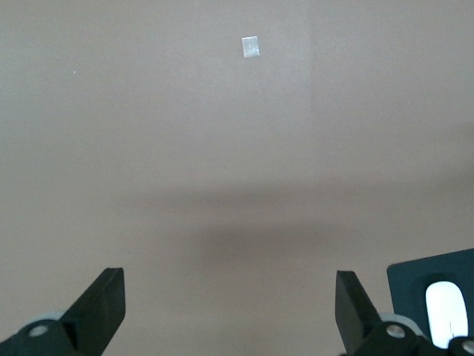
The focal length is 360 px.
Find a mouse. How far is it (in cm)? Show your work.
Location: (444, 311)
Endpoints: (427, 316), (466, 311)
Size in pixels = √((466 - 427)² + (316 - 311)²) = 39 px
Actual size ≈ 6.1 cm
Depth = focal length · actual size / size in pixels = 360 · 6.1 / 39 = 56.3 cm
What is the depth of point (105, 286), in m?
0.132
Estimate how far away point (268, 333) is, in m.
0.594
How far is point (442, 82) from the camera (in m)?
0.550
